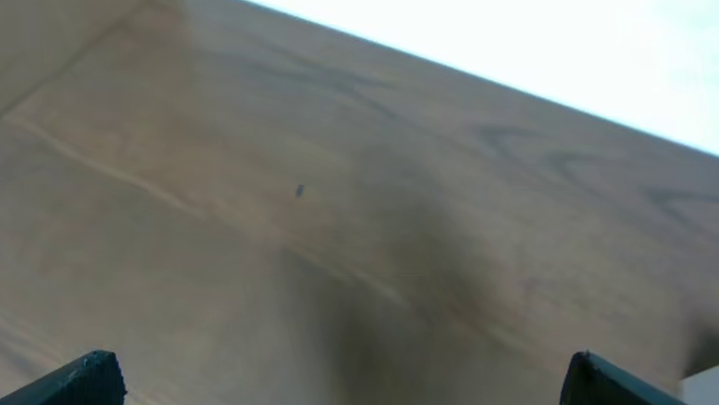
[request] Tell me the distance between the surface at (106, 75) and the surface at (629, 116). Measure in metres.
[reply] Approx. 0.657 meters.
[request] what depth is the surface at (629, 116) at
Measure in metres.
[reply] Approx. 0.593 meters.
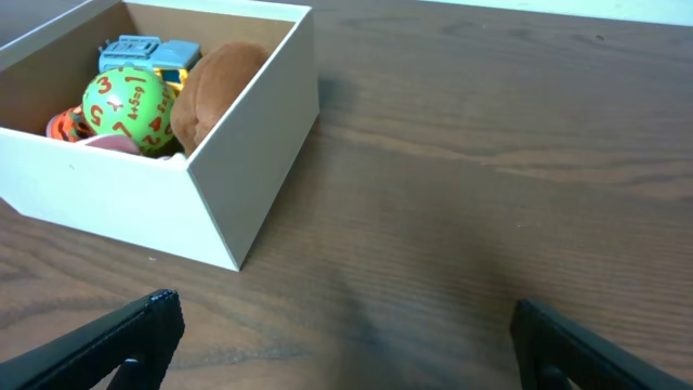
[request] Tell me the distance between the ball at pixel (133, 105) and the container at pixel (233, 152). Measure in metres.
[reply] Approx. 0.113 meters.
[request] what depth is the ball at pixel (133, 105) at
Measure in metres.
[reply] Approx. 0.256 meters.
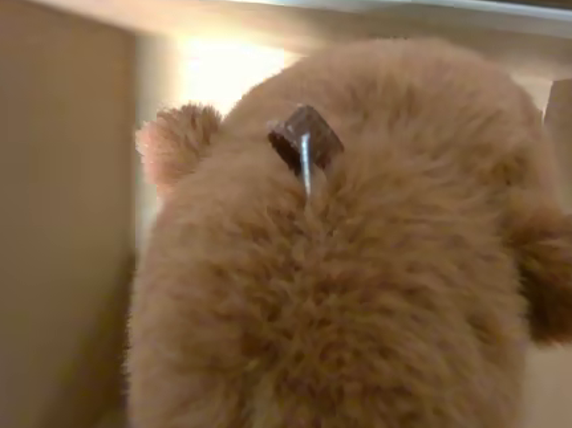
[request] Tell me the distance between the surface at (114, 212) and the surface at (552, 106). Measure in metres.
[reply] Approx. 0.195 meters.
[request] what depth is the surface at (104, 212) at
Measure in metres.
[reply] Approx. 0.198 meters.
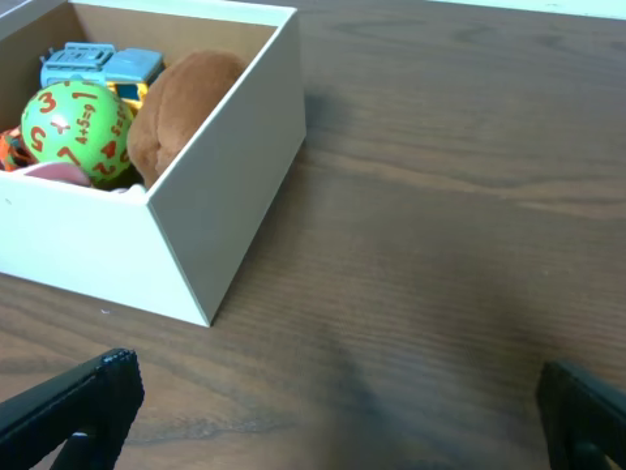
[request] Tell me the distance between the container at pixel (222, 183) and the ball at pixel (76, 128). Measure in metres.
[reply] Approx. 0.110 meters.
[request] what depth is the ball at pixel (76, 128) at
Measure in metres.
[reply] Approx. 0.263 meters.
